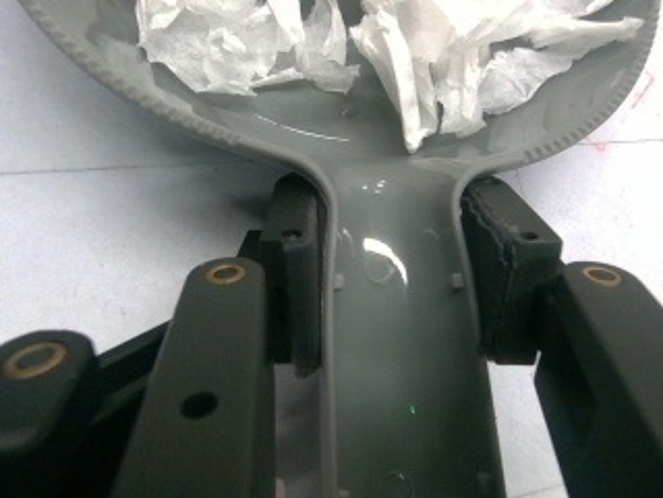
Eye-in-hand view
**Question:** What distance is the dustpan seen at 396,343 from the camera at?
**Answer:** 82 millimeters

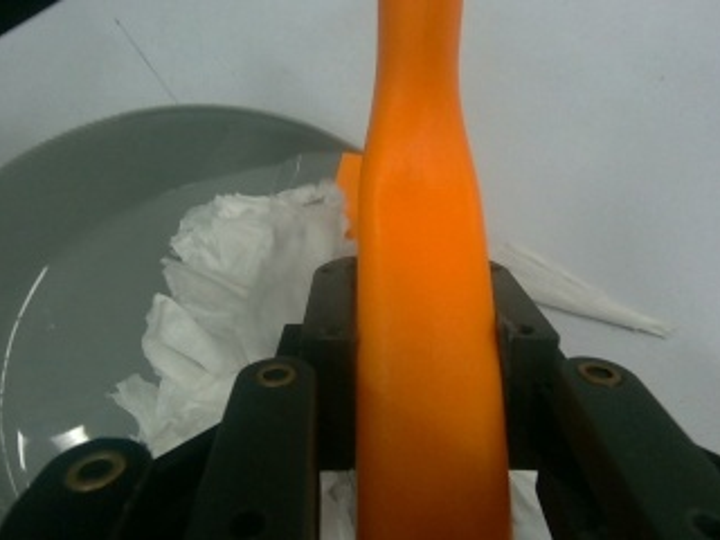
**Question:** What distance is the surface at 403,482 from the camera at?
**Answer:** 71 millimeters

